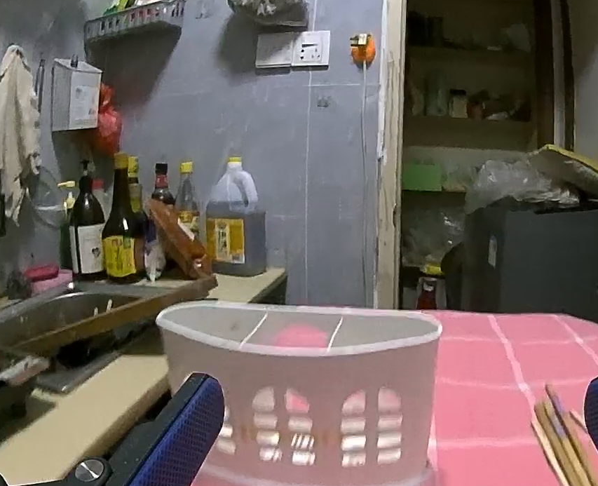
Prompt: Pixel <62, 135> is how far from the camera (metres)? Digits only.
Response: 0.924

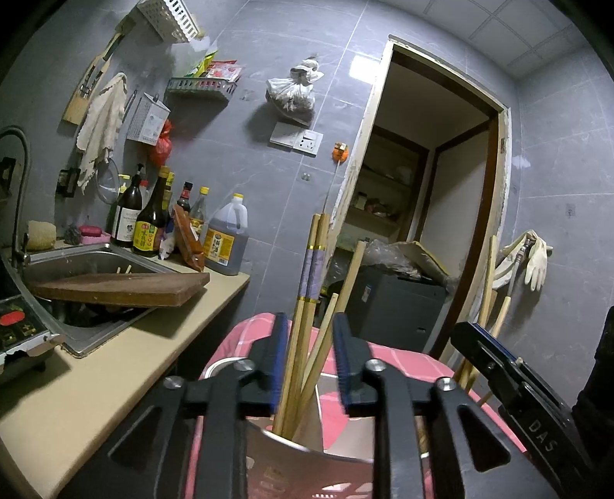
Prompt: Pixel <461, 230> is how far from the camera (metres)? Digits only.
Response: 1.315

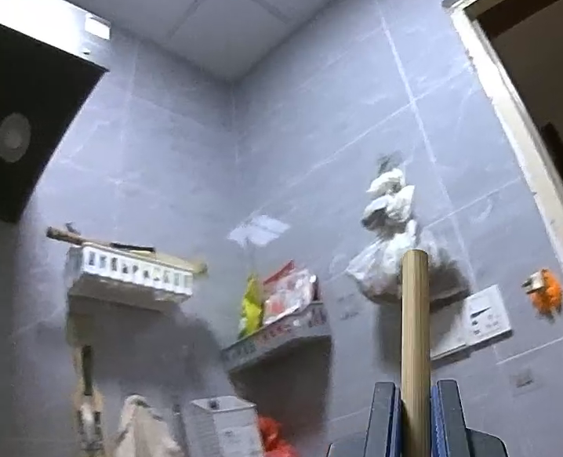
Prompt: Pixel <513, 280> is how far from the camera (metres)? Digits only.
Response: 0.751

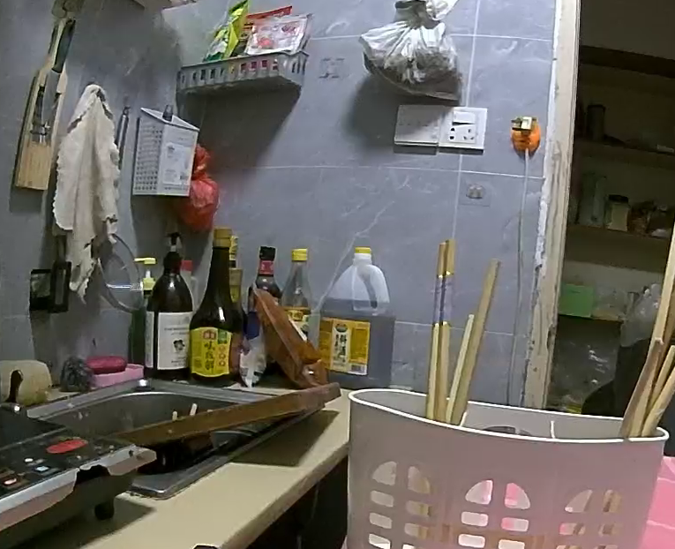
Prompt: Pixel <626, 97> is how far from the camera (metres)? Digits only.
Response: 2.103

